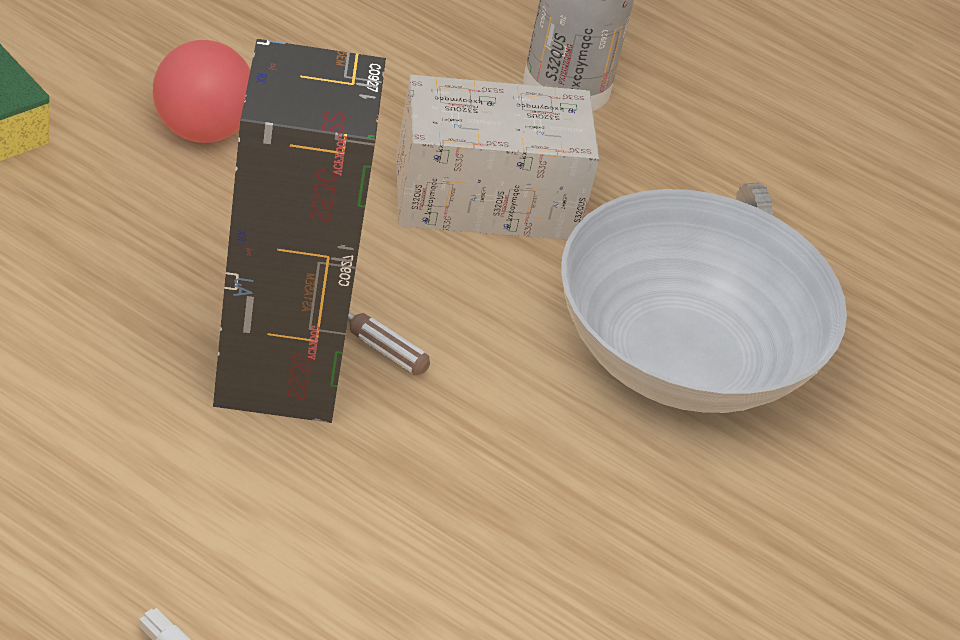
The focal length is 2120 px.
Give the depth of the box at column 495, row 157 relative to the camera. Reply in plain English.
Estimated at 1.3 m.
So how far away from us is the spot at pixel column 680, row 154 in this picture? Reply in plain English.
That's 1.5 m.
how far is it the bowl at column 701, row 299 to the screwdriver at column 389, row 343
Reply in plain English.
I'd say 0.2 m.
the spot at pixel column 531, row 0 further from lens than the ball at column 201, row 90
Yes
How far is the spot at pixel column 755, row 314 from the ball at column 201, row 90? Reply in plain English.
Roughly 0.4 m.
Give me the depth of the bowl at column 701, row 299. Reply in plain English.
1.4 m.
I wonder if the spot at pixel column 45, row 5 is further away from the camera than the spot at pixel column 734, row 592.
Yes
